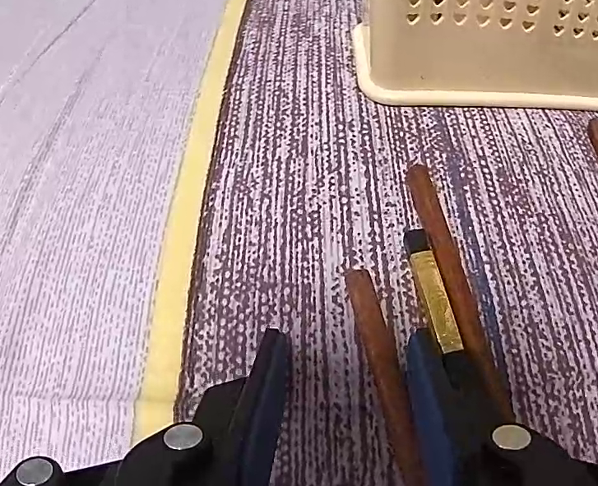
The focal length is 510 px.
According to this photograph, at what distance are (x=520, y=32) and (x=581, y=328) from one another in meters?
0.109

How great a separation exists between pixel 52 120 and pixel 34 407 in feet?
0.414

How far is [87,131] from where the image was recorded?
190mm

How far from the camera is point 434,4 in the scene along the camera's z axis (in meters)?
0.156

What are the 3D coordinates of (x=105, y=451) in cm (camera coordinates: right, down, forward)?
(-5.1, 5.4, 11.7)

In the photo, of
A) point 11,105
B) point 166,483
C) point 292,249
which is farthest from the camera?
point 11,105

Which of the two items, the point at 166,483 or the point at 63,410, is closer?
the point at 166,483

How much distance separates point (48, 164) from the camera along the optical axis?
0.591 feet

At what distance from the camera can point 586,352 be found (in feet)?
0.411

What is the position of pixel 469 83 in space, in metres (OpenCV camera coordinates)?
(0.066, -0.063, 0.183)

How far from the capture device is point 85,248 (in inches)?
6.13

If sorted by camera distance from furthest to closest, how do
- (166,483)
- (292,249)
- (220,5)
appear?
(220,5) > (292,249) > (166,483)

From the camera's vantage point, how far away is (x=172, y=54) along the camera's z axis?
219 millimetres

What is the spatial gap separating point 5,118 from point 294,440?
7.42 inches

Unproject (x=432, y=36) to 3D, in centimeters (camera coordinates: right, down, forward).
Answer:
(4.7, -7.5, 16.7)

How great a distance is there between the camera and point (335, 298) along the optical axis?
0.466ft

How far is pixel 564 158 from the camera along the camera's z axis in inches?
6.69

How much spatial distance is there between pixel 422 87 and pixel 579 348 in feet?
0.375

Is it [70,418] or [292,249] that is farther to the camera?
[292,249]

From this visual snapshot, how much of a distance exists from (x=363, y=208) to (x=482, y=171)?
4.6 centimetres

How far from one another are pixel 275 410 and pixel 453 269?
7.0 cm

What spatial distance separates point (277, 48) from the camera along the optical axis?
0.710 ft

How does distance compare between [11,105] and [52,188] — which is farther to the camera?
[11,105]
